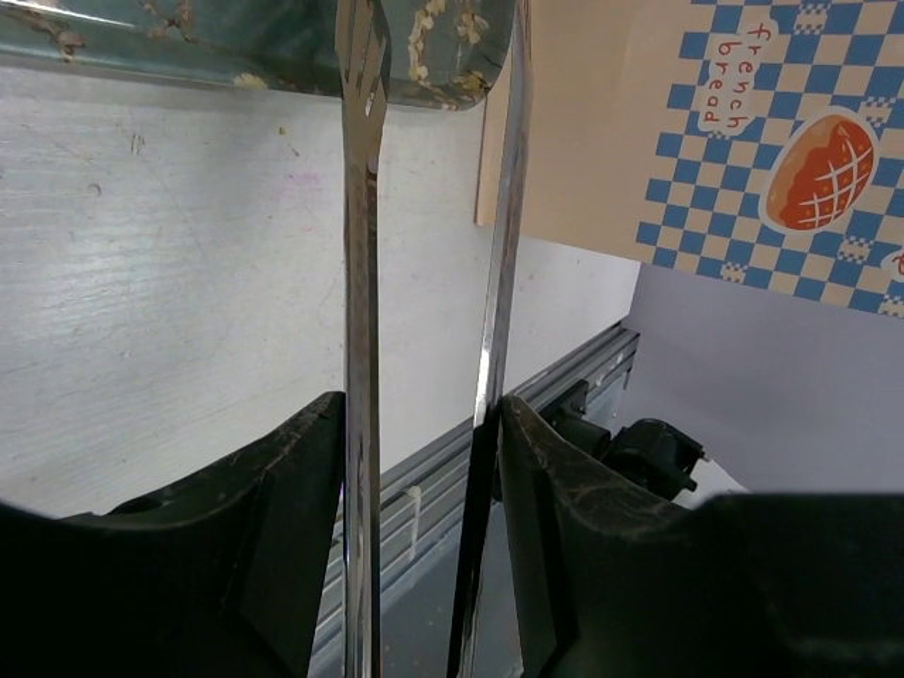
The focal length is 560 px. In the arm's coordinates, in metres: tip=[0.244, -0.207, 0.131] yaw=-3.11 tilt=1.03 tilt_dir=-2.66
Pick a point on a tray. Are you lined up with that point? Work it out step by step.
Tray: at (240, 43)
Spot straight below the gripper: (171, 306)
Error right in the image ≈ 0.044 m
Error up in the image ≈ 0.088 m
Image right, in the arm's axes = (cos(yaw), sin(yaw)) = (cos(-3.11), sin(-3.11)) = (-1.000, -0.032)
Image up, in the arm's axes = (-sin(yaw), cos(yaw)) = (0.032, -1.000)
Move = error right × image right + error up × image up = 0.044 × (-1.000, -0.032) + 0.088 × (0.032, -1.000) = (-0.041, -0.089) m
Target = tip + move = (0.244, -0.207) + (-0.041, -0.089) = (0.203, -0.296) m
Distance to move = √((-0.041)² + (-0.089)²) = 0.098 m
Lined up (within 0.02 m)? 0.098 ≥ 0.02, so no
